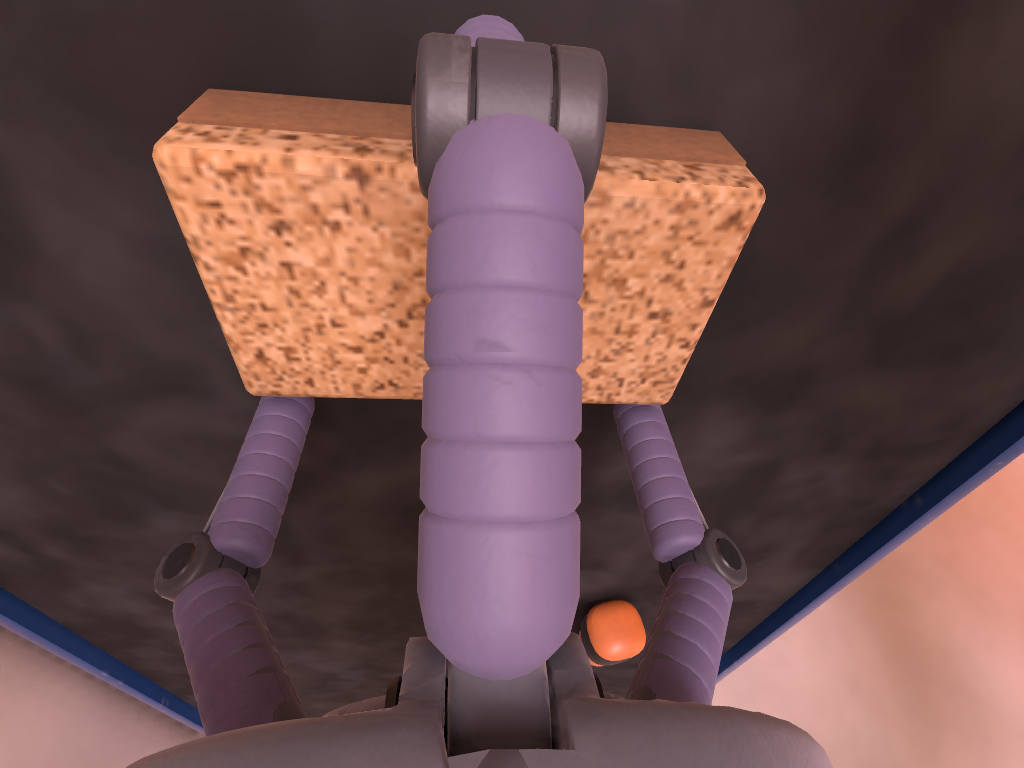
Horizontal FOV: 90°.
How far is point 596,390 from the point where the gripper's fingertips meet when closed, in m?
0.036

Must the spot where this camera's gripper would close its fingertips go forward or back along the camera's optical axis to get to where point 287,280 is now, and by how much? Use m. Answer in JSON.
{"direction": "back", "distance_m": 0.027}

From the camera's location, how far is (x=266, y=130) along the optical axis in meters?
0.091

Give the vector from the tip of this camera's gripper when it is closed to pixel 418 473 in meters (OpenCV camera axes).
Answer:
(-0.028, 0.052, 0.076)

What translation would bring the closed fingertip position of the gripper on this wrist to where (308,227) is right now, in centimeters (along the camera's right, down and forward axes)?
(-2.8, -1.3, -3.5)

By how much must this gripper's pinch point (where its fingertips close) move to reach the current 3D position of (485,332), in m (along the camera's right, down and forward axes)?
(0.008, 0.012, -0.091)

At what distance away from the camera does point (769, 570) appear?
0.297 metres

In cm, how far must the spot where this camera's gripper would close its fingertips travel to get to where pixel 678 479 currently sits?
6.6

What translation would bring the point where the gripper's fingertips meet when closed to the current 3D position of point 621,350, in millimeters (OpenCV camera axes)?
(36, 8, -8)

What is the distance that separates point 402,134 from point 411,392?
5.9 cm

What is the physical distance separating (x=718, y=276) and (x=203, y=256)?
103 mm

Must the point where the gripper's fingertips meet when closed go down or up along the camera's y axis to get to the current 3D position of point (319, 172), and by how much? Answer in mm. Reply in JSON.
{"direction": "up", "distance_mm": 20}

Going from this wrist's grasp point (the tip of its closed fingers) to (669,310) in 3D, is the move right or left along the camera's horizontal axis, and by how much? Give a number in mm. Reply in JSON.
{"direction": "right", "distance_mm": 45}

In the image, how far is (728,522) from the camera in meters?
0.251

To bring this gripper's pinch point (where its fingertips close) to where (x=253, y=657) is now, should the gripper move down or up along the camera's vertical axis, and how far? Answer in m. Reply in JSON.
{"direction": "down", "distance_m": 0.063}

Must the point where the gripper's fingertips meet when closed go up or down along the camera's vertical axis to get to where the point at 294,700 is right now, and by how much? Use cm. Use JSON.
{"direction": "down", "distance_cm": 6.8}

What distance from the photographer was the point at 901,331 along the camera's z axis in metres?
0.163

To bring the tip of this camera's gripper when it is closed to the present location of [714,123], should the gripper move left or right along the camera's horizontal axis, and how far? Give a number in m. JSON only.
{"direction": "right", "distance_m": 0.055}

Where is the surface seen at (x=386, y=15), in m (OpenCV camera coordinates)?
(-0.024, -0.069, 0.096)
